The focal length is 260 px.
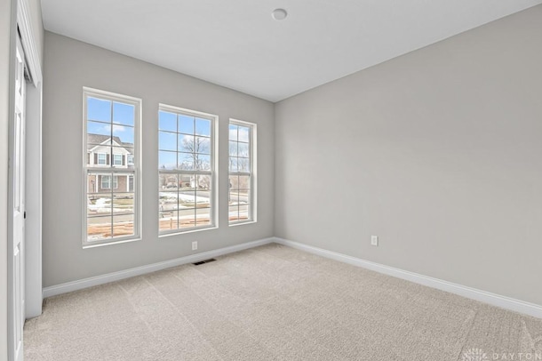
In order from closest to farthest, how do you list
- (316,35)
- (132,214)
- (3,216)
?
(3,216), (316,35), (132,214)

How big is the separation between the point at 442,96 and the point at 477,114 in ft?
1.32

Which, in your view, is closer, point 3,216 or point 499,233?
point 3,216

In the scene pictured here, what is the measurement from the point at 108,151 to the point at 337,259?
11.3 feet

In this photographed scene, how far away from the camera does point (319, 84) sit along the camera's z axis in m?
4.16

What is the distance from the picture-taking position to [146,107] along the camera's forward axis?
3.41 metres

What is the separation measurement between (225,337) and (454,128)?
305 cm

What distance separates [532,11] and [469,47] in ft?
1.62

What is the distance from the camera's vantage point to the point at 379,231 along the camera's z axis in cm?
342

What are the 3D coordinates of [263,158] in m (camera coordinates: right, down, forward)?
(-0.14, -0.41, 4.87)

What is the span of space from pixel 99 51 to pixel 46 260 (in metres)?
2.37

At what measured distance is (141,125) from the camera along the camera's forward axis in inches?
133

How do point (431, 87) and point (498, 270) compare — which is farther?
point (431, 87)

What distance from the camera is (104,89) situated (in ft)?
10.1

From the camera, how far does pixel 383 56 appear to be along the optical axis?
10.6ft

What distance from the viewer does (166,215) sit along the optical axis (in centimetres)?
367

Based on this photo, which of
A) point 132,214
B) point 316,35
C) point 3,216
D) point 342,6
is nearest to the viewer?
point 3,216

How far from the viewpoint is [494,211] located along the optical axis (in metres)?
2.52

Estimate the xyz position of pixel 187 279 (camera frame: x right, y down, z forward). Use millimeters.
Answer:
(-1015, 1203, 3155)

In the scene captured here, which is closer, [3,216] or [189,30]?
[3,216]

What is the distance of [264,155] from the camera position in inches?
192

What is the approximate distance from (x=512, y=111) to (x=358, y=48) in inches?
65.9

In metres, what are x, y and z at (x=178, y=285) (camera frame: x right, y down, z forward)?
(-1.06, 1.21, 2.98)
